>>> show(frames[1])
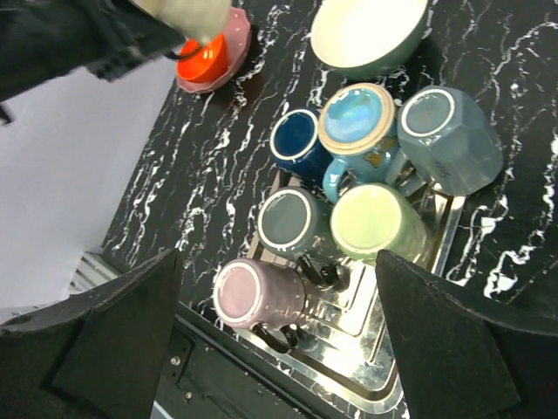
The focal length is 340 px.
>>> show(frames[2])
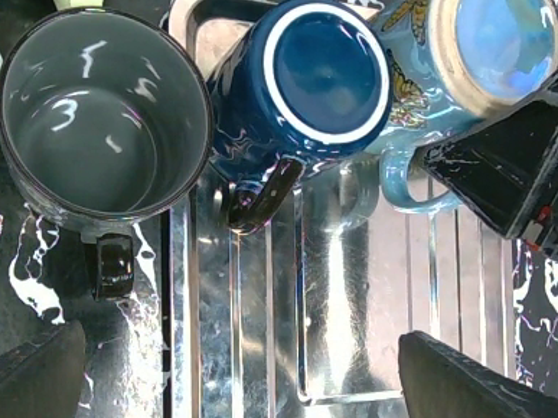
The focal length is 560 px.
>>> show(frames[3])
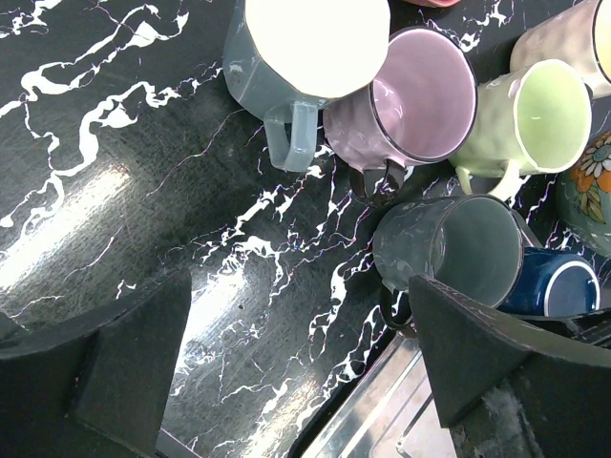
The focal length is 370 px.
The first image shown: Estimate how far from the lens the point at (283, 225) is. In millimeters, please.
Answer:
394
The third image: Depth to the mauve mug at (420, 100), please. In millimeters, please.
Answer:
303
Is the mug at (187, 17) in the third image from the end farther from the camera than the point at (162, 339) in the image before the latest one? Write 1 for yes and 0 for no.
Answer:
1
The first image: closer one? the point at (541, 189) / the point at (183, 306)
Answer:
point at (541, 189)
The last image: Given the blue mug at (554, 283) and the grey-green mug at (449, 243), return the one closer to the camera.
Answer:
blue mug
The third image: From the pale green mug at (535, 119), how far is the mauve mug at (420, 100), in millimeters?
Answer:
112
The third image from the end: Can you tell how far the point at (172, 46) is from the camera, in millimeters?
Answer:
374
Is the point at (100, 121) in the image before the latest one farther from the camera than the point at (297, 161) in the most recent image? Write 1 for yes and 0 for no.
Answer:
1
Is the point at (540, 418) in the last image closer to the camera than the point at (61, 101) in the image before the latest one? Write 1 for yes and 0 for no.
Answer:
1
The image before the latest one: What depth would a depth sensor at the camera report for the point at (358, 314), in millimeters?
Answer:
372
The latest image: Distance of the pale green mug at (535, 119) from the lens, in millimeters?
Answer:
327
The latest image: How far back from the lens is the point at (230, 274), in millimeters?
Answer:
292
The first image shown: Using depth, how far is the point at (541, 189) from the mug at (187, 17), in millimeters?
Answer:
418
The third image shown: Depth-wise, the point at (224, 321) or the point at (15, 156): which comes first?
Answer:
point at (15, 156)
